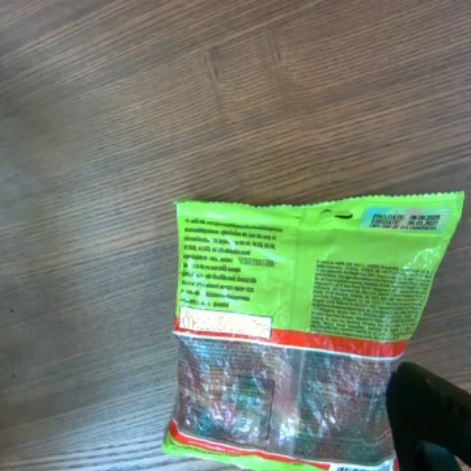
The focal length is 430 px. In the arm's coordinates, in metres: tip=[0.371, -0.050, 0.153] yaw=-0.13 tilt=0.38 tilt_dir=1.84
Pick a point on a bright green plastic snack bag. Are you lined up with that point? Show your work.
Bright green plastic snack bag: at (306, 276)
Where the gripper would land: (216, 274)
Offset right in the image ≈ 0.047 m
Offset up in the image ≈ 0.000 m
Image right, in the arm's axes = (cos(yaw), sin(yaw)) = (cos(-0.13), sin(-0.13)) = (0.992, -0.130)
Image up, in the arm's axes = (-sin(yaw), cos(yaw)) = (0.130, 0.992)
Move = offset right × image right + offset up × image up = 0.047 × (0.992, -0.130) + 0.000 × (0.130, 0.992) = (0.047, -0.006) m
Goal = tip + move = (0.371, -0.050) + (0.047, -0.006) = (0.418, -0.056) m
Distance to move = √(0.047² + (-0.006)²) = 0.047 m
Lined up (within 0.02 m)? 0.047 ≥ 0.02, so no
